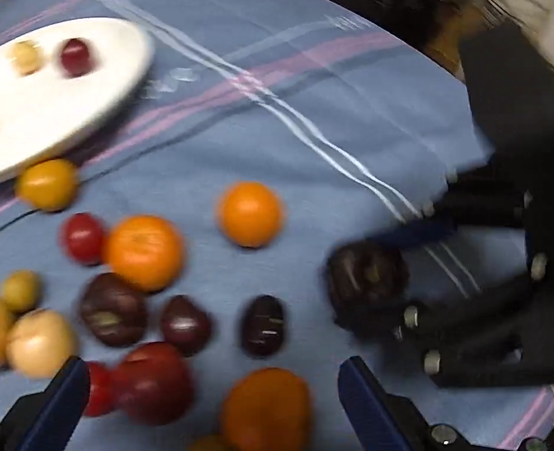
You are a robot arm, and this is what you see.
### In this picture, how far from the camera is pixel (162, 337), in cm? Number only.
17.4

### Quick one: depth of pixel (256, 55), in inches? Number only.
12.9

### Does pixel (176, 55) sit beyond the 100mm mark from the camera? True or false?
true

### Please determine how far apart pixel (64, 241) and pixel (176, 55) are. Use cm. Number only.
22.4

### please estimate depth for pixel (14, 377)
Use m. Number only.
0.158

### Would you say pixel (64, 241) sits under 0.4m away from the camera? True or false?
true

